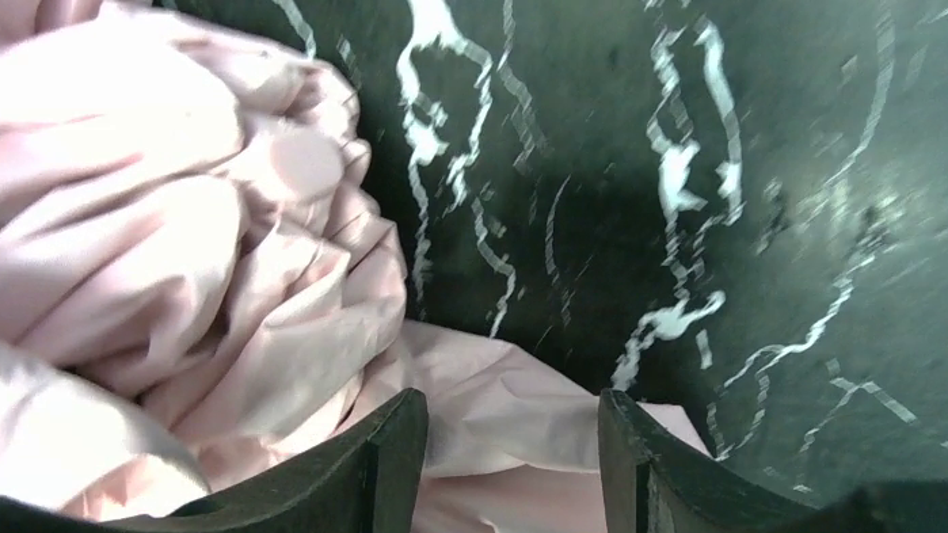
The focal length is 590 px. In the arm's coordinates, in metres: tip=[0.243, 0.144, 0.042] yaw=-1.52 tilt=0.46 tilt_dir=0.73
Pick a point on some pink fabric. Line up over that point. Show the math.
Pink fabric: pixel (185, 270)
Going straight down, the gripper lands at: (513, 392)
Error right in the picture: about -0.062 m
Error up in the picture: about 0.040 m
Picture right, in the arm's axes = (cos(yaw), sin(yaw)) = (cos(-1.52), sin(-1.52)) = (0.051, -0.999)
Picture up, in the arm's axes = (-sin(yaw), cos(yaw)) = (0.999, 0.051)
Move = error right * picture right + error up * picture up = -0.062 * (0.051, -0.999) + 0.040 * (0.999, 0.051) = (0.037, 0.064) m
New position = tip + move = (0.243, 0.144) + (0.037, 0.064) = (0.280, 0.208) m
Length of the move = sqrt(0.037^2 + 0.064^2) = 0.074 m
Already lined up (within 0.02 m)? 0.074 >= 0.02, so no
